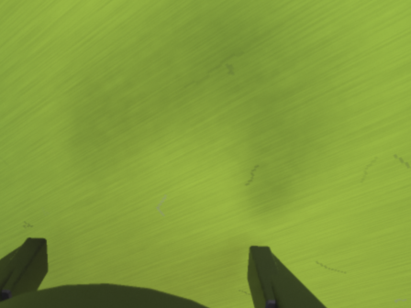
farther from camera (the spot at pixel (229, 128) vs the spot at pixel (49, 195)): The spot at pixel (49, 195)
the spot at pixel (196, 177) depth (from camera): 5.3 inches
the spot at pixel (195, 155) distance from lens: 5.1 inches
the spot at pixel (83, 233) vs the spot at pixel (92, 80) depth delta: 1.5 inches
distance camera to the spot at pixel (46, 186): 5.8 inches
